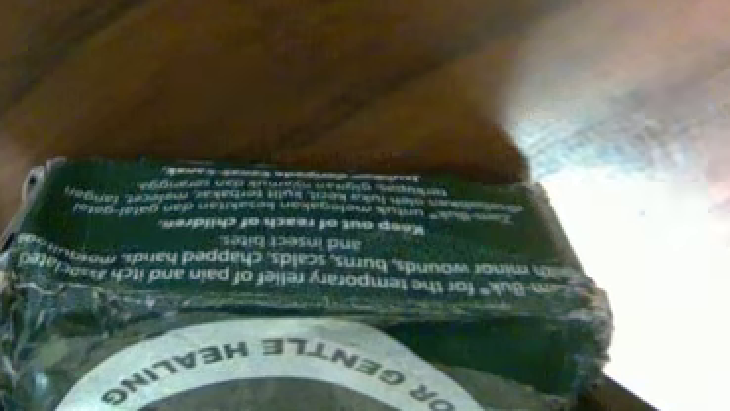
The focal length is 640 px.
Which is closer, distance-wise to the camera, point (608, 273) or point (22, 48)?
point (22, 48)

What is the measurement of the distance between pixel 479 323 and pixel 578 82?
32 millimetres

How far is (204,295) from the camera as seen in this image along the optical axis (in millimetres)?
62

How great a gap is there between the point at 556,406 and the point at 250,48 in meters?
0.052

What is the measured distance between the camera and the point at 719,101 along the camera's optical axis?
0.273 feet

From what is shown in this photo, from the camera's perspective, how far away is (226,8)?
0.070m

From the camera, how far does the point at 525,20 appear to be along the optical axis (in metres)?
0.075

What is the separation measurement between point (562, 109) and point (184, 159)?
0.154 ft

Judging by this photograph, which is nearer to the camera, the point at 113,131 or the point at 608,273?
the point at 113,131

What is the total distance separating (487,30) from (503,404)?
0.041 m

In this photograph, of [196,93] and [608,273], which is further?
[608,273]

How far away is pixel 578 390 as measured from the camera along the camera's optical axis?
7.6 centimetres

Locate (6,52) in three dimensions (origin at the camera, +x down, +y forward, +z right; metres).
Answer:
(-0.018, 0.069, -0.042)

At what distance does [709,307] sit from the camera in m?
0.102

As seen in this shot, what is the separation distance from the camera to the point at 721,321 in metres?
0.104

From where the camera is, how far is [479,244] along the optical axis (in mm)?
75

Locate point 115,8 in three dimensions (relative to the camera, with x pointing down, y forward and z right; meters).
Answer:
(-0.022, 0.068, -0.028)

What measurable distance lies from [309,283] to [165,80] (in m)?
0.030

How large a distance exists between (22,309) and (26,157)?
2.5 centimetres

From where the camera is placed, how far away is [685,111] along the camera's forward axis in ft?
0.274

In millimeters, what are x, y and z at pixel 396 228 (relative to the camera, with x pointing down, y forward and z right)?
(2, 74, 3)
